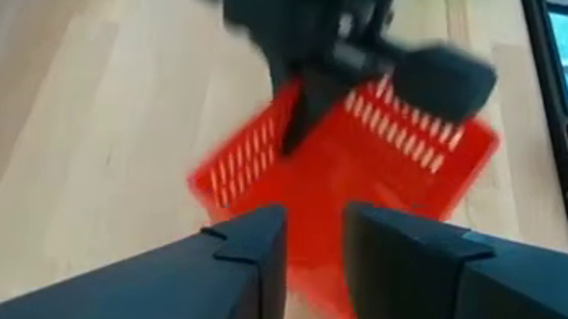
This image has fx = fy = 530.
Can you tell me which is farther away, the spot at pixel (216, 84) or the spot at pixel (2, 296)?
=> the spot at pixel (216, 84)
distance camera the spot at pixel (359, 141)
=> 36.5 cm
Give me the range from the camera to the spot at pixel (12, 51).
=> 46.4 cm
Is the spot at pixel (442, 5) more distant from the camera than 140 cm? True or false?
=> false
